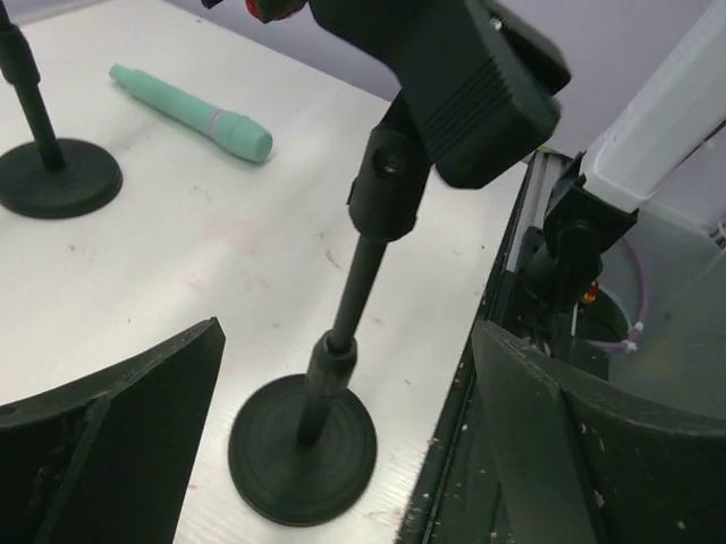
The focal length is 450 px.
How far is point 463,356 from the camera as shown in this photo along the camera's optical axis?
0.42 metres

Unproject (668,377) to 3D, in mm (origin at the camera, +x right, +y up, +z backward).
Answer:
(314, -104, -455)

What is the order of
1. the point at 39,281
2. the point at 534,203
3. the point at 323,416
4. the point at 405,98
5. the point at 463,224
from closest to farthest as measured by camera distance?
the point at 405,98 → the point at 323,416 → the point at 39,281 → the point at 463,224 → the point at 534,203

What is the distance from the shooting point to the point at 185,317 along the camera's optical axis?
0.38 m

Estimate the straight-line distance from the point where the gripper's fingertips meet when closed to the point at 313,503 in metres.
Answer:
0.21

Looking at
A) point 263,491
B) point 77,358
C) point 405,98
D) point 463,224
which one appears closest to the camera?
point 405,98

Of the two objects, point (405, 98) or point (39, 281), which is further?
point (39, 281)

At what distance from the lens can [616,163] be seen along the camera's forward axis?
0.35 meters

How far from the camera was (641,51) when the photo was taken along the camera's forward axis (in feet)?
1.84

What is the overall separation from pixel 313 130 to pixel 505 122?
1.756 ft

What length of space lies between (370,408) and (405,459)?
0.05 metres

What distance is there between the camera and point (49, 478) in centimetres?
6.9

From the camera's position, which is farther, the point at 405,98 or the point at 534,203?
the point at 534,203

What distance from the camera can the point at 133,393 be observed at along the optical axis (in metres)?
0.09

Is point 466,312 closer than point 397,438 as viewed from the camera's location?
No

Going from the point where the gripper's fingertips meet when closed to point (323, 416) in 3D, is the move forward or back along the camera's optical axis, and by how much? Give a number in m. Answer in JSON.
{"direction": "forward", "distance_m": 0.132}

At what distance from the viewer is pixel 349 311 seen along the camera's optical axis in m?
0.19

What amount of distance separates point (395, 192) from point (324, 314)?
0.952 ft

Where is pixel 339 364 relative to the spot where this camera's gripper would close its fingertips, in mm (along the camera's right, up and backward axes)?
(-6, -24, -68)

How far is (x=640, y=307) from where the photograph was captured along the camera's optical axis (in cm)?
51.5

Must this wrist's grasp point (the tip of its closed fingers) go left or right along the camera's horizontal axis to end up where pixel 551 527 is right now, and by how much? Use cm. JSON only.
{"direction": "right", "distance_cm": 4.4}

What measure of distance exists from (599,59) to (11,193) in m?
0.70

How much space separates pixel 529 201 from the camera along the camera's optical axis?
0.60 metres

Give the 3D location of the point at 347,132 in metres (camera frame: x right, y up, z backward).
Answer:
(-0.025, 0.200, -0.612)

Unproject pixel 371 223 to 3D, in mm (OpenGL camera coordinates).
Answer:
(2, 17, -141)

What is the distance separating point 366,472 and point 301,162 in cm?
36.8

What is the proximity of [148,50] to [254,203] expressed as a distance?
34.4 cm
